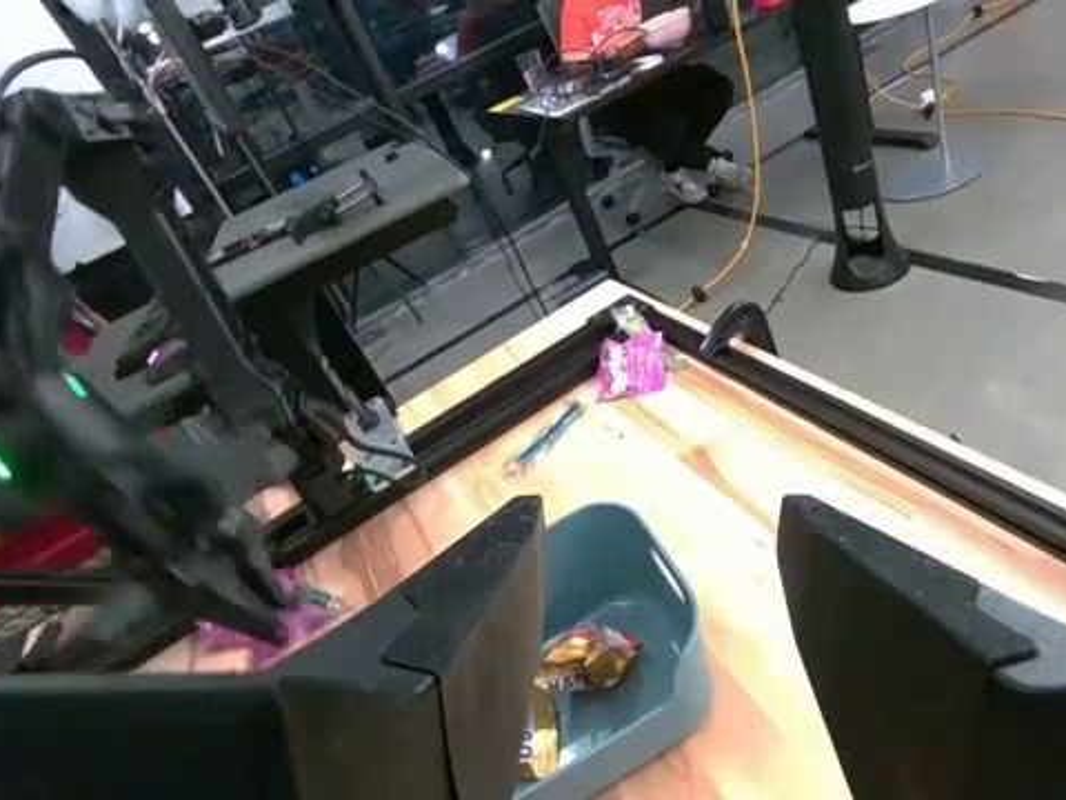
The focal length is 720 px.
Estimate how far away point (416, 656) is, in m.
0.060
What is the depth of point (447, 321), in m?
3.231
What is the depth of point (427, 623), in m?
0.066
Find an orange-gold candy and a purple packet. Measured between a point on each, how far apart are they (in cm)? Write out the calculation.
Orange-gold candy: pixel (587, 658), depth ≈ 44.9 cm
Purple packet: pixel (631, 358), depth ≈ 73.5 cm
Offset across the image ≈ 20.7 cm
Depth offset = 73.5 − 44.9 = 28.6 cm
Straight-line distance = √(offset across the image² + depth offset²) = √(20.7² + 28.6²) = 35.3 cm
